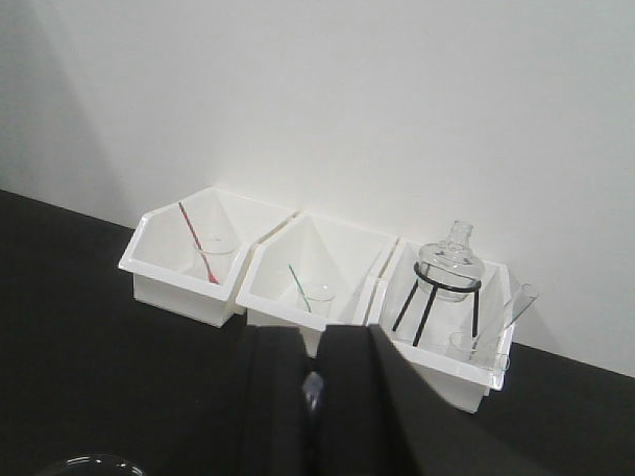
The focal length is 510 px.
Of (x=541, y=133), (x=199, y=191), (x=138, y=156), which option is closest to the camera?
(x=541, y=133)

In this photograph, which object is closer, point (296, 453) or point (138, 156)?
point (296, 453)

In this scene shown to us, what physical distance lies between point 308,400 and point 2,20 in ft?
3.291

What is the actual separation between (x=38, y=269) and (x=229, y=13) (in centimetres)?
45.2

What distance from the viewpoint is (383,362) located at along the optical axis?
10.2 centimetres

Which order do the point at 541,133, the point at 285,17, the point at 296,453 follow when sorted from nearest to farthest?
the point at 296,453 < the point at 541,133 < the point at 285,17

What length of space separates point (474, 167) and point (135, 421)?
522 millimetres

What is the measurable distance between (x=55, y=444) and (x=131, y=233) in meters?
0.483

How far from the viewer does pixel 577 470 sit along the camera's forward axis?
1.734 ft

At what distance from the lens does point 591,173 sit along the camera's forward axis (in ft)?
2.211

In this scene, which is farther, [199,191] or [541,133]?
[199,191]

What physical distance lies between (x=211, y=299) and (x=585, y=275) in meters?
0.501

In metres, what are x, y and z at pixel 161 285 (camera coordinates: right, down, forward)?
(-0.197, 0.060, 0.648)

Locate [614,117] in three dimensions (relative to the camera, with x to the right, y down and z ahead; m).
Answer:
(0.371, -0.152, 0.649)

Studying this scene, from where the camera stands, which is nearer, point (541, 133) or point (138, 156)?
point (541, 133)

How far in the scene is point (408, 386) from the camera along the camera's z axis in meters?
0.094

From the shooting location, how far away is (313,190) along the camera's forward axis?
785mm

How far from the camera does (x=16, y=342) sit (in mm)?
557

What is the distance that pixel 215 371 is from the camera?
0.573m

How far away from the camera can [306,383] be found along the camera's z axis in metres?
0.100

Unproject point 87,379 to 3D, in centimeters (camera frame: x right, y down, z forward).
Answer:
(-23.2, 14.3, 52.3)

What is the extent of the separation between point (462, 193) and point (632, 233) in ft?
0.717

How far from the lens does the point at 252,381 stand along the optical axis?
0.098 m
